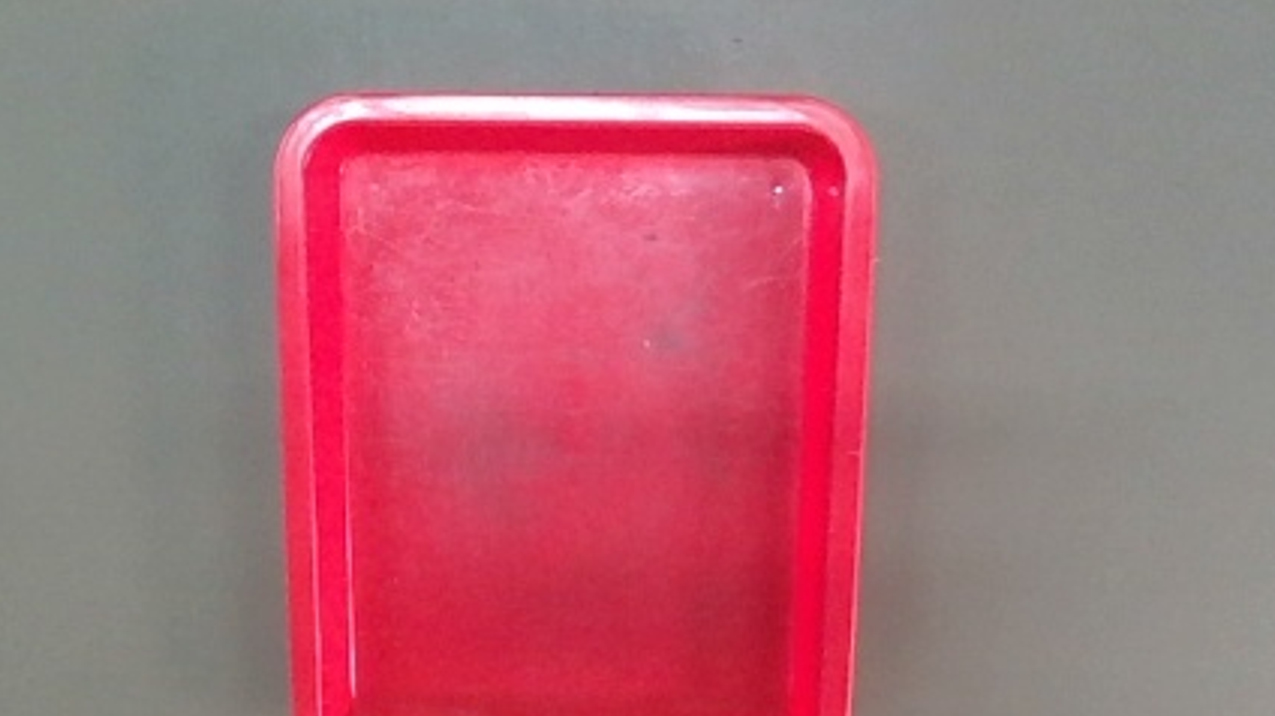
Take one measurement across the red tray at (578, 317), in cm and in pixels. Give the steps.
Actual size ≈ 26.2 cm
Opposite edges: (287, 452), (861, 452)
Size in the image = 861 - 287 = 574 px
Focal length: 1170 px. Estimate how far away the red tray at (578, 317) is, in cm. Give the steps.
Depth = focal length × actual size / size in the image = 1170 × 26.2 / 574 = 53.4 cm
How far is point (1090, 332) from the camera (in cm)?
54.2
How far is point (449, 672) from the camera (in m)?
0.577
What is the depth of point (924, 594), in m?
0.566
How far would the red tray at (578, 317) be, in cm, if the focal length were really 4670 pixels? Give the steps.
Depth = focal length × actual size / size in the image = 4670 × 26.2 / 574 = 213.2 cm
